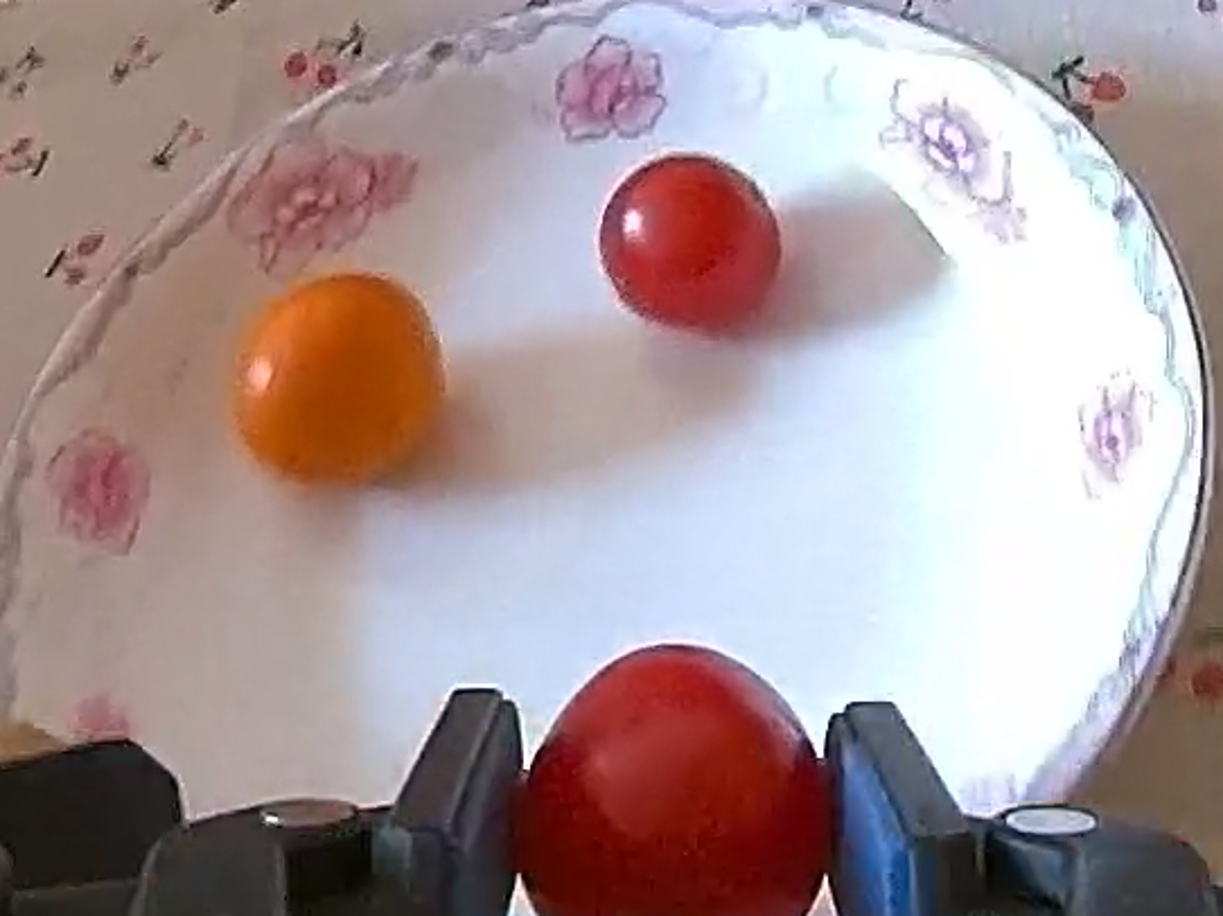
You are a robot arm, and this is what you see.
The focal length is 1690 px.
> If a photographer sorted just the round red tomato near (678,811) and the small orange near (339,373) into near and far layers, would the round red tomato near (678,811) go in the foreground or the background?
the foreground
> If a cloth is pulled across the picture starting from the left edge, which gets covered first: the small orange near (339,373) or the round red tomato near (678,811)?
the small orange
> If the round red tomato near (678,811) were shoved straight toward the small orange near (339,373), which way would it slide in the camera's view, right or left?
left
